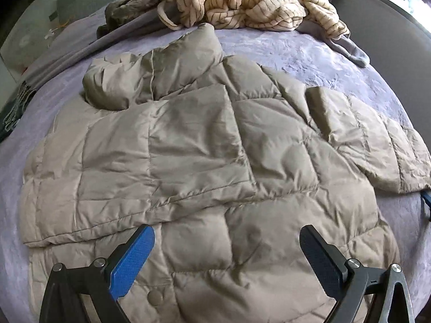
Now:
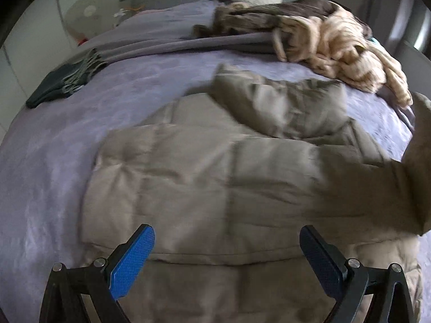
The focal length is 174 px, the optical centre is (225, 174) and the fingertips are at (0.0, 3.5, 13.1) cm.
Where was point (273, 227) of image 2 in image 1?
[109, 199]
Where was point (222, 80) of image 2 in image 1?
[86, 77]
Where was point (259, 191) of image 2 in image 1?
[98, 166]
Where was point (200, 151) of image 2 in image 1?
[65, 148]
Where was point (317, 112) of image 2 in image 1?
[170, 65]
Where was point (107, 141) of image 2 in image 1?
[26, 162]
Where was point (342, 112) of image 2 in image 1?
[206, 53]
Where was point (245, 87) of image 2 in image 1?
[97, 75]
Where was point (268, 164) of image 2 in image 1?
[108, 138]
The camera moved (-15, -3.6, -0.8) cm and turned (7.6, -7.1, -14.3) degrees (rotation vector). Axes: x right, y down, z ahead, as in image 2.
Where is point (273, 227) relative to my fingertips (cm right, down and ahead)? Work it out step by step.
Match in image 1: (109, 199)
Lens distortion: too large to triangulate
Depth by eye ≈ 15.9 cm
Right of the camera ≈ 4.6 cm
Down from the camera ≈ 5.1 cm
Offset = (right, down, depth) − fingertips = (4.6, 5.1, 15.9) − (0.0, 3.5, 13.1) = (4.6, 1.6, 2.8) cm
Between the fingers? no
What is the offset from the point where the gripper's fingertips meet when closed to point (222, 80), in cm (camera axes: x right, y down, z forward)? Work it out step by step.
Match in image 1: (86, 77)
Lens distortion: too large to triangulate
Depth by eye ≈ 23.2 cm
Right of the camera ≈ -0.4 cm
Down from the camera ≈ -14.0 cm
Offset = (right, down, depth) − fingertips = (-0.4, -14.0, 23.2) − (0.0, 3.5, 13.1) = (-0.4, -17.5, 10.1) cm
Between the fingers? no
